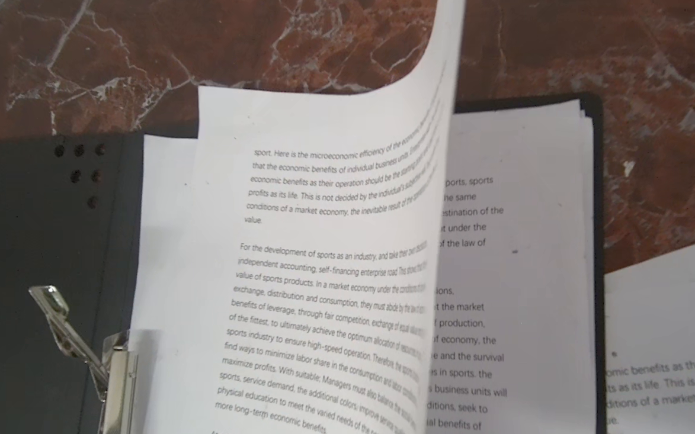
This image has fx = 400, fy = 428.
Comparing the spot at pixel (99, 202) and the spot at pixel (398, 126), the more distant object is the spot at pixel (99, 202).
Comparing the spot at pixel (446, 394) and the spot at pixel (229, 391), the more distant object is the spot at pixel (229, 391).
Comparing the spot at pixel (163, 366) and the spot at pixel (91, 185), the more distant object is the spot at pixel (91, 185).
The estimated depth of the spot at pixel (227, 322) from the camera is twenty centimetres.
